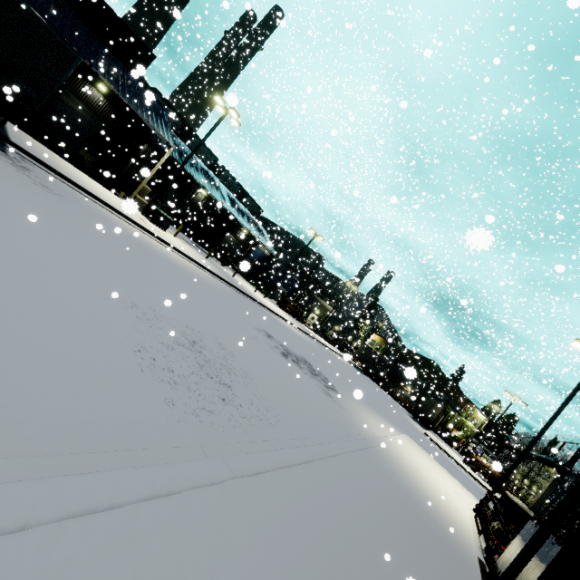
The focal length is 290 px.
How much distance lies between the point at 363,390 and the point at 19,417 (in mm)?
28494

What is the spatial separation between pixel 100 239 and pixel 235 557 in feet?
33.0

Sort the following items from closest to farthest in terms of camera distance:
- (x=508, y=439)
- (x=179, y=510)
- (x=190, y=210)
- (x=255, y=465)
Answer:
(x=179, y=510)
(x=255, y=465)
(x=190, y=210)
(x=508, y=439)

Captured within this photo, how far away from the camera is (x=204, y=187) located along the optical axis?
32406mm

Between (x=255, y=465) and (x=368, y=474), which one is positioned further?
(x=368, y=474)

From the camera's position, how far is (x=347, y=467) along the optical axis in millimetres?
7215

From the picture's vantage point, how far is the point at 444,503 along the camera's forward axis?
36.3 ft

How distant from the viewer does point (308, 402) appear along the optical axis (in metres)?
10.8

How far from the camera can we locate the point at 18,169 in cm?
1006

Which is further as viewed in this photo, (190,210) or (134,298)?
(190,210)

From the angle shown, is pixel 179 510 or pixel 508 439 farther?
pixel 508 439

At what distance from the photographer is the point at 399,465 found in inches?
438

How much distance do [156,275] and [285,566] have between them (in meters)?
9.92

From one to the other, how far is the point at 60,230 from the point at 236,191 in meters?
40.1

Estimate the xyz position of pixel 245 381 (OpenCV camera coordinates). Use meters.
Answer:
(-1.24, 2.54, 8.02)

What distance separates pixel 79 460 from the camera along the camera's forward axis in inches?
112

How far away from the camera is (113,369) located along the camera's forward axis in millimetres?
4535

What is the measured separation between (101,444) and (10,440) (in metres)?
0.85

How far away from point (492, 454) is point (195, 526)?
7196 cm

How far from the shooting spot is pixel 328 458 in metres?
6.85

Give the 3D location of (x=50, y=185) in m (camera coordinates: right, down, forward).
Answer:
(-9.32, -4.07, 11.28)

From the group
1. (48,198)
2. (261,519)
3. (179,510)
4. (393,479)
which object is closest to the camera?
(179,510)

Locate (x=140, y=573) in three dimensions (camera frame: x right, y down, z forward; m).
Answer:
(-1.16, 2.20, 2.25)
